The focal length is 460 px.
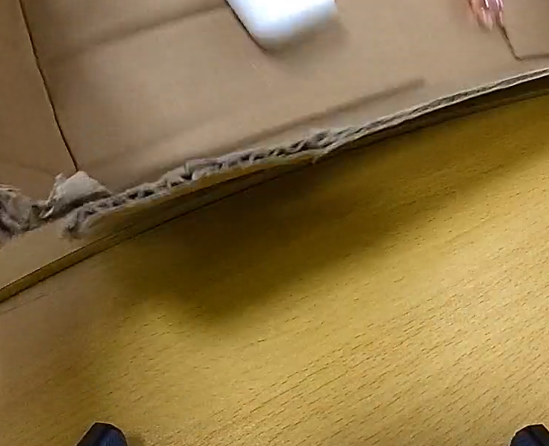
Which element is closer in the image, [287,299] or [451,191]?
[287,299]

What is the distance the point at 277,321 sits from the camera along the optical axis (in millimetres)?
134

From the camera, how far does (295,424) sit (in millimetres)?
110

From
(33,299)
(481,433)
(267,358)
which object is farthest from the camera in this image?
(33,299)

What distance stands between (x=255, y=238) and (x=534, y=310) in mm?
97

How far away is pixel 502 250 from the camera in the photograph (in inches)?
5.80

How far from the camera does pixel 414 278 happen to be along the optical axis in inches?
5.57

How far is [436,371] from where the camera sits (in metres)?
0.12

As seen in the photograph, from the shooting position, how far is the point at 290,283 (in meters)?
0.14

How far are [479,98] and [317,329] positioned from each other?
0.17 metres

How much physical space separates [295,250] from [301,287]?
0.02 m

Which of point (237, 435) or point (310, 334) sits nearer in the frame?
point (237, 435)

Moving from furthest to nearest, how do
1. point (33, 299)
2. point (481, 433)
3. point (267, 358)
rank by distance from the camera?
1. point (33, 299)
2. point (267, 358)
3. point (481, 433)

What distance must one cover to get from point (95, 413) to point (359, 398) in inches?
2.98

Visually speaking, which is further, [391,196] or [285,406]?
[391,196]

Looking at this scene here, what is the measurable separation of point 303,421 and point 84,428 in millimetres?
63

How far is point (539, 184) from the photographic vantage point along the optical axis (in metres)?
0.17

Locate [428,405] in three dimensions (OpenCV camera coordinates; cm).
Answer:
(4.1, 4.8, 11.1)

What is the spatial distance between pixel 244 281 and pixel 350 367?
0.04m

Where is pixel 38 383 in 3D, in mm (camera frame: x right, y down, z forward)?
(-76, 47, 124)

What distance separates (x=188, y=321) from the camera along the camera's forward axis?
0.14 metres

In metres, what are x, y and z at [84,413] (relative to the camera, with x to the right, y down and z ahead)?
(-0.057, 0.053, 0.117)

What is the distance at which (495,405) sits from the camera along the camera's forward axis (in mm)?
108
